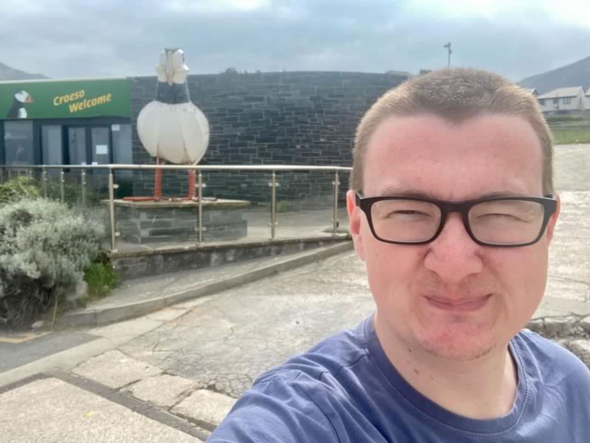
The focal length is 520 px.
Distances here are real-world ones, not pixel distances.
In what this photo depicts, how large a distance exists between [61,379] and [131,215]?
3.02m

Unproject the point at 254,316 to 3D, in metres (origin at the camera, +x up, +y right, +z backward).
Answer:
(-0.91, -0.39, -4.98)

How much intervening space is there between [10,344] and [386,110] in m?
4.55

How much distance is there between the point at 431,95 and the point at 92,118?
52.0 ft

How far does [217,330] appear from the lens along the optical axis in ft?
15.3

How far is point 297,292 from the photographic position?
5.68m

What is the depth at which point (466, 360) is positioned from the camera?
111 cm

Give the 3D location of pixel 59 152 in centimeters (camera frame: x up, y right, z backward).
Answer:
(214, -726, -1608)

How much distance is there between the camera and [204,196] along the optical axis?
6.99 metres

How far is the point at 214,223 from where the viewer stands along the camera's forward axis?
7098 mm

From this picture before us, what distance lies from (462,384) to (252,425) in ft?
1.60

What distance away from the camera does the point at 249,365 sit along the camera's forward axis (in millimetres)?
3840

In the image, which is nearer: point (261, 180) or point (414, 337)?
point (414, 337)

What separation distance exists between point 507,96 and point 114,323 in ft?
15.4

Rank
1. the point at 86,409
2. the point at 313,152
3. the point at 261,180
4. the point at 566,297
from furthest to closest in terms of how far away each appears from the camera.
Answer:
1. the point at 313,152
2. the point at 261,180
3. the point at 566,297
4. the point at 86,409

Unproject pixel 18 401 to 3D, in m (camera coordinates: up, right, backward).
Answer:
(-1.18, -1.81, -3.41)

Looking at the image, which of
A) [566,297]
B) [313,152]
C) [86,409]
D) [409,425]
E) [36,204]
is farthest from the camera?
[313,152]

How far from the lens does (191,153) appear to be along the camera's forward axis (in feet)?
24.8

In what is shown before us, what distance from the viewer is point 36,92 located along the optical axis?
15.8 m

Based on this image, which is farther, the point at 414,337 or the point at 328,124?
the point at 328,124

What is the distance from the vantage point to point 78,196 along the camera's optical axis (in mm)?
6672

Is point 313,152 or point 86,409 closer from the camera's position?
point 86,409

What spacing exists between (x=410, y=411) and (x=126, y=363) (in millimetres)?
3374
